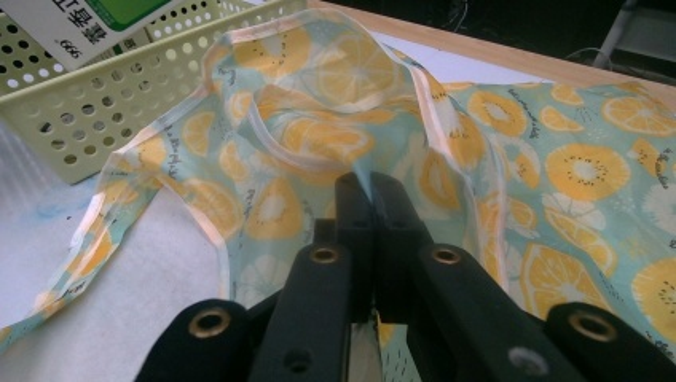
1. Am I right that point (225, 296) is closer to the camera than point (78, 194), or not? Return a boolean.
True
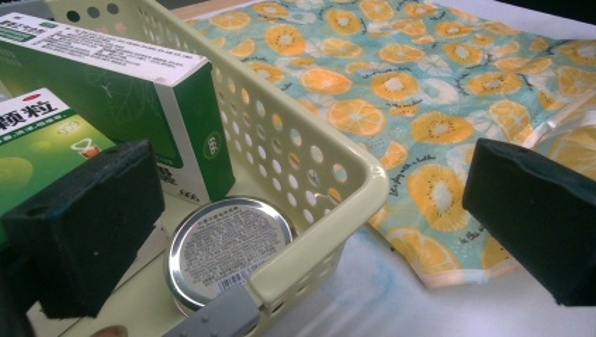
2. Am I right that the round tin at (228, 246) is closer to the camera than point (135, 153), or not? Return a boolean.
False
